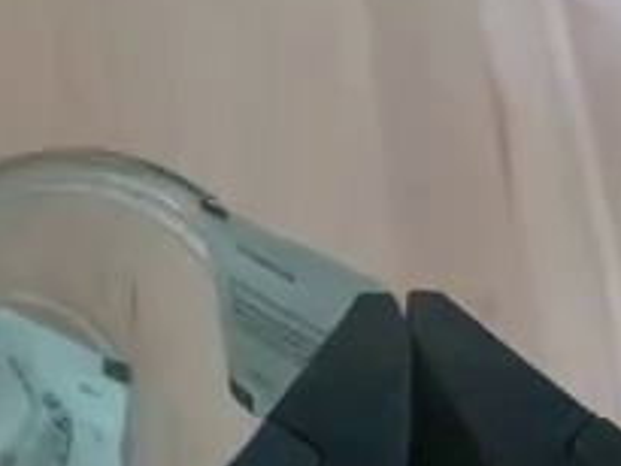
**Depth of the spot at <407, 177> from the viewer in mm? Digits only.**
267

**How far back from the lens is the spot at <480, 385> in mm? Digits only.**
81

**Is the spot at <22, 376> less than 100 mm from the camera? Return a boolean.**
False

